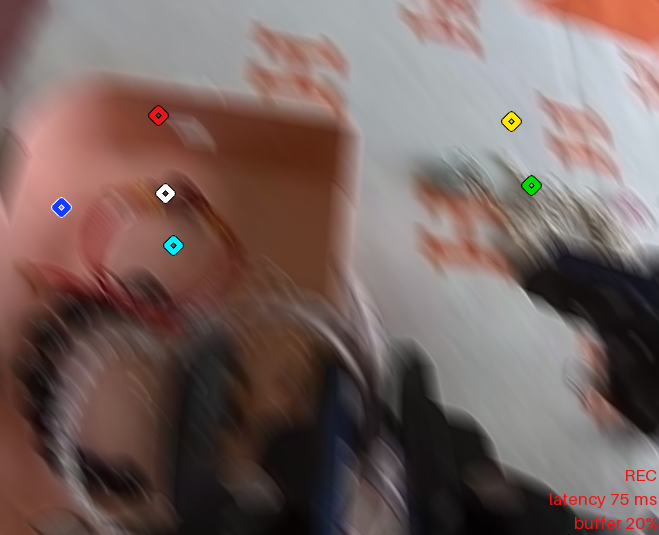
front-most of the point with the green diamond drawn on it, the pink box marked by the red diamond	the pink box marked by the red diamond
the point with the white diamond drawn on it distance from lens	25.0 cm
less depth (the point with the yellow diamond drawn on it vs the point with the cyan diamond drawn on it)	the point with the cyan diamond drawn on it
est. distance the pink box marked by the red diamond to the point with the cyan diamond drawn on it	5.5 cm
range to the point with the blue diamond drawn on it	24.3 cm
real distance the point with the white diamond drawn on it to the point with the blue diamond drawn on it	4.7 cm
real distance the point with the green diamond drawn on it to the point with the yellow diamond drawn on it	4.3 cm
